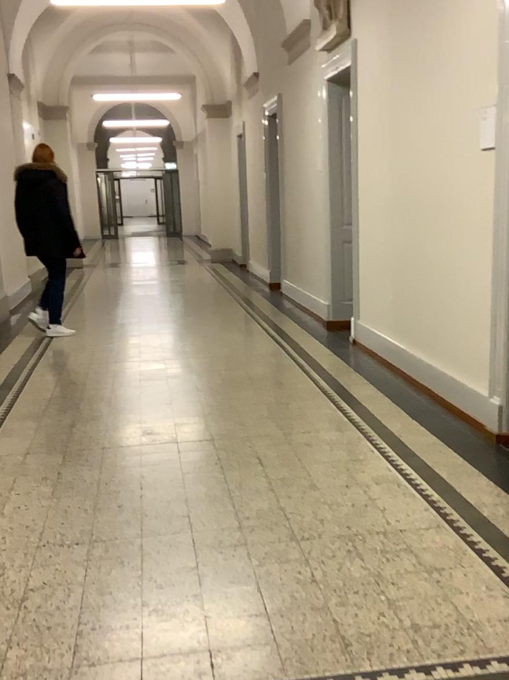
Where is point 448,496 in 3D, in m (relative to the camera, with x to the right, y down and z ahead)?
(0.86, 0.69, 3.99)

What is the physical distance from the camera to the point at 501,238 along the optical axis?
460 centimetres

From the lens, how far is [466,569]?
3196mm

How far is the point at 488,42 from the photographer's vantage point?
461 cm

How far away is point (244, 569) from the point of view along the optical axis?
3.28m

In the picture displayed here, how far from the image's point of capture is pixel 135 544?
11.7 feet

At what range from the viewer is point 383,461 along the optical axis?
453cm

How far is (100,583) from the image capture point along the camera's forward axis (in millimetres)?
3214

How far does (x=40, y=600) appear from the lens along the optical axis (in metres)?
3.09

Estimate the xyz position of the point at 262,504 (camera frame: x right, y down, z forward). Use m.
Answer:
(0.03, 0.71, 3.96)

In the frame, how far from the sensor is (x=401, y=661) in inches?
102
